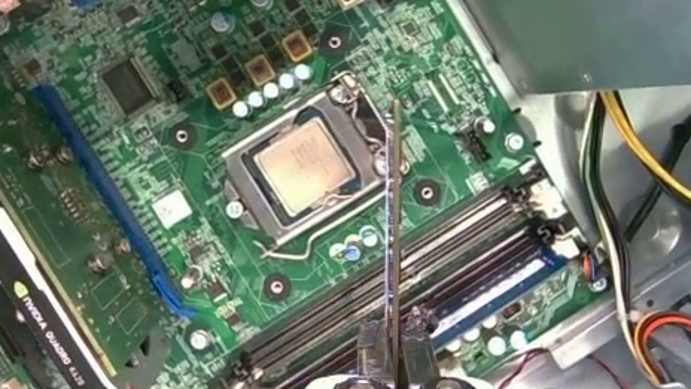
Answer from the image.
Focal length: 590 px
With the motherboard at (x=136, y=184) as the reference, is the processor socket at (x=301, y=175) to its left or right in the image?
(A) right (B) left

A

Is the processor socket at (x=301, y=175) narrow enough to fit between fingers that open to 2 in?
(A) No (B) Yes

A

